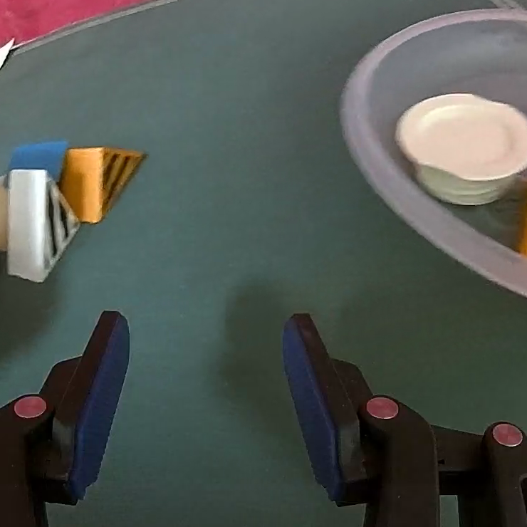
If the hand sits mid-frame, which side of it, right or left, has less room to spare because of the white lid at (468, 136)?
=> right
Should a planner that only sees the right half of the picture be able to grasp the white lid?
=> yes
